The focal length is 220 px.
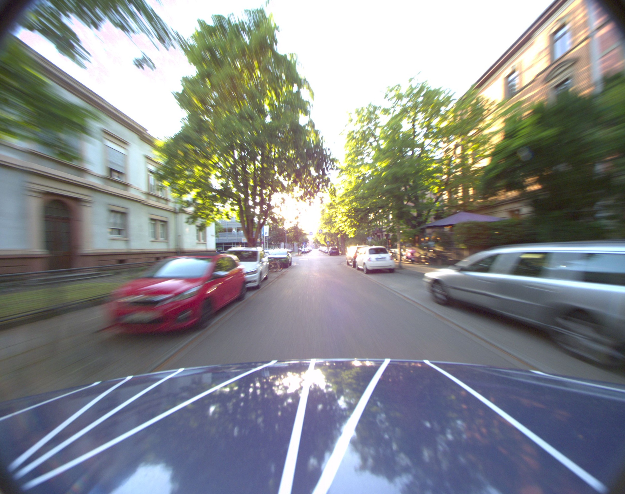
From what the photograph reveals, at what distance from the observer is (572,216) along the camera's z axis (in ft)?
24.4

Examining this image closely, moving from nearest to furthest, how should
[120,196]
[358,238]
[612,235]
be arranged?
[612,235]
[120,196]
[358,238]

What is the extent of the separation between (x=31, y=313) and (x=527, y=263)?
10807 mm

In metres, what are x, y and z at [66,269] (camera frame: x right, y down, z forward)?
(-11.93, 0.98, 10.58)

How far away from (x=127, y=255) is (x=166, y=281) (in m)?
11.3

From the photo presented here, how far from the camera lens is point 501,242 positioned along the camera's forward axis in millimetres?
11163

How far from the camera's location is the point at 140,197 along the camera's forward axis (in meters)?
15.2

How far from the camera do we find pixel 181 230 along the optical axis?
749 inches

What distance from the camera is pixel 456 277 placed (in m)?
4.62

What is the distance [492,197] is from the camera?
8586 millimetres

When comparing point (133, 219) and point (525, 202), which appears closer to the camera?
point (525, 202)

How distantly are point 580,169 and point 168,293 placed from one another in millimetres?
11555

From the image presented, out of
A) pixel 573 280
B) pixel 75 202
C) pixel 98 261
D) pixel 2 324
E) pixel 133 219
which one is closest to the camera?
pixel 573 280

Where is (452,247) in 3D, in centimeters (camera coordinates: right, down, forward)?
(852, -10, 1348)

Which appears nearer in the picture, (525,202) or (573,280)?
(573,280)

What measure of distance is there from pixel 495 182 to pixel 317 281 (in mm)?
8077

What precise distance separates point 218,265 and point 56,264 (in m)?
10.7

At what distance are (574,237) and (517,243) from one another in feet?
15.5

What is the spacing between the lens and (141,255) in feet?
48.2

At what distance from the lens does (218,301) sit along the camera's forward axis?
15.9 feet

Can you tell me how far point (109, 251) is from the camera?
12.5m

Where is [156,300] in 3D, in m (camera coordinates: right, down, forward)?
(-2.70, 0.88, 3.77)

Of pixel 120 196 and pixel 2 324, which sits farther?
pixel 120 196
